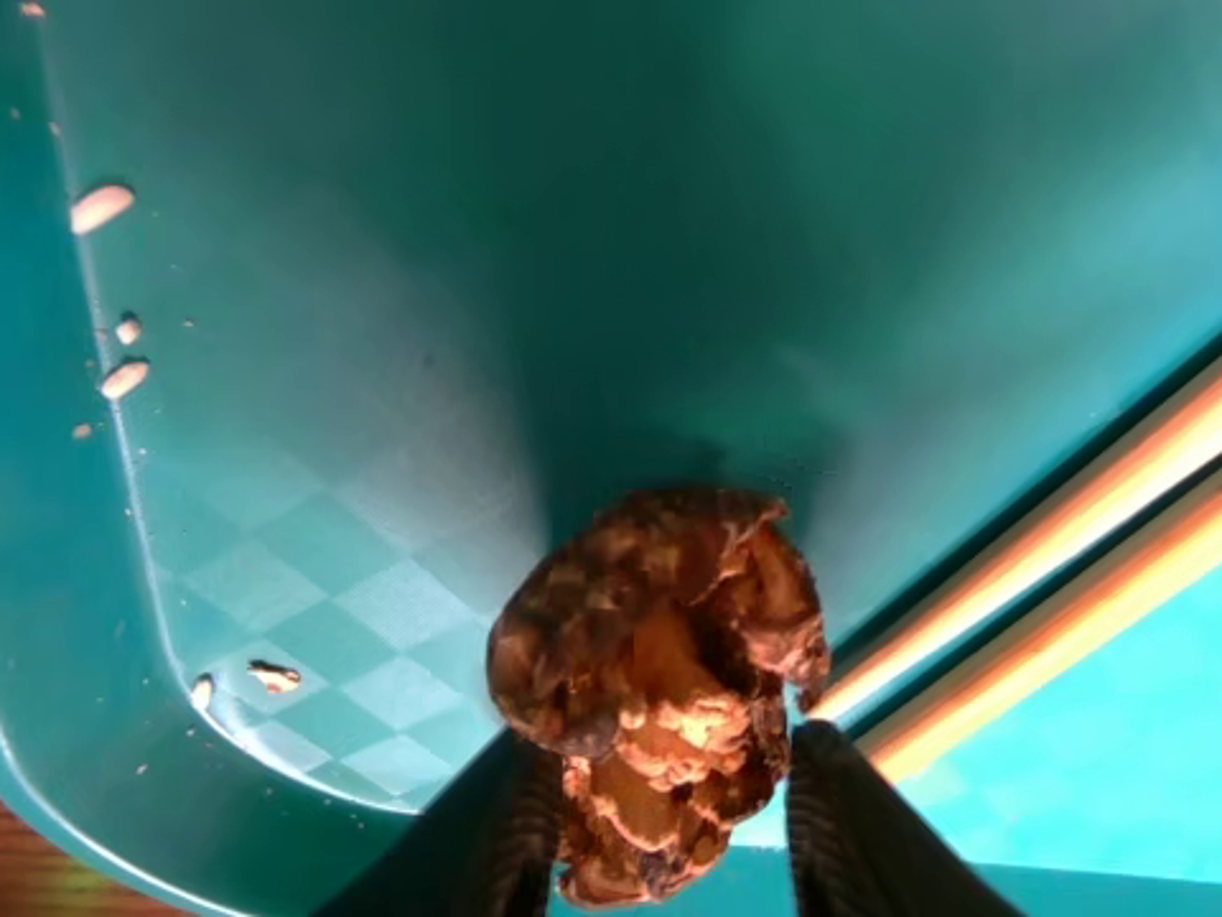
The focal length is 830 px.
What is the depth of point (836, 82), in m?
0.065
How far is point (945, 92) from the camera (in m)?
0.065
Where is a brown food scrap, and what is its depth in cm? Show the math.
Location: (655, 635)
Endpoints: (531, 738), (821, 634)
Size in pixels = √((821 - 531)² + (738 - 634)²) = 308 px
Actual size ≈ 3.0 cm
Distance from the camera = focal length × actual size / size in pixels = 830 × 3.0 / 308 = 8.1 cm
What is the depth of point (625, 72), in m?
0.064
